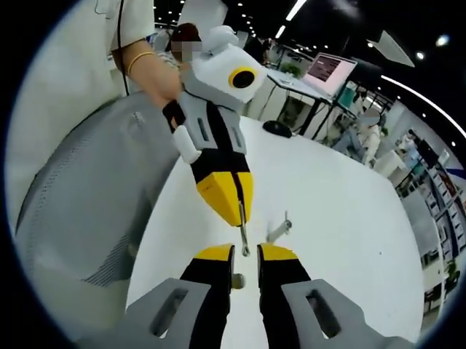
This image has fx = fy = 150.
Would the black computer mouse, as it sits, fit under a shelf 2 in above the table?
Yep
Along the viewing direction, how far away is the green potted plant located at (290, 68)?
100.6 in
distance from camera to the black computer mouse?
19.7 in
